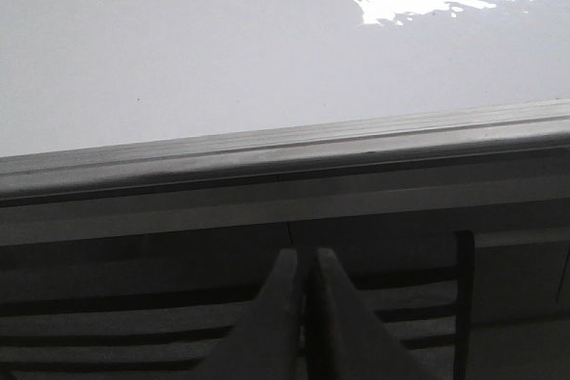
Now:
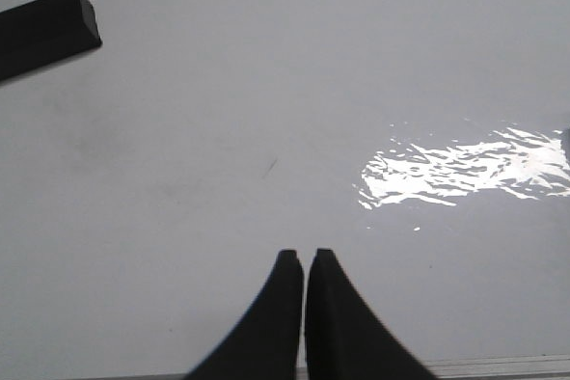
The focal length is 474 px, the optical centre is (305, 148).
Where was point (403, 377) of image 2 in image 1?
on the gripper
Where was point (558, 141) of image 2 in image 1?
out of view
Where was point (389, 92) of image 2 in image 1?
out of view
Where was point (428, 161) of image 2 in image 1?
out of view
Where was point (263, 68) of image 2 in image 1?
out of view
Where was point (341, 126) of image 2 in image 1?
out of view
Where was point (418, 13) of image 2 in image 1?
out of view
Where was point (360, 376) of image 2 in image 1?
on the gripper
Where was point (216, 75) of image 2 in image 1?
out of view
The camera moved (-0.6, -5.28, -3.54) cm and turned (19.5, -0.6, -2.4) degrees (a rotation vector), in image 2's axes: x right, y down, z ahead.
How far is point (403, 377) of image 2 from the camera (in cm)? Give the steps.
Same point in image 1: it moves with the camera, so can't triangulate
Estimated depth ≈ 6.6 cm
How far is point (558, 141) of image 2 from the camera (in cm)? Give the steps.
Same point in image 1: out of view, so can't triangulate
Estimated depth ≈ 32.0 cm
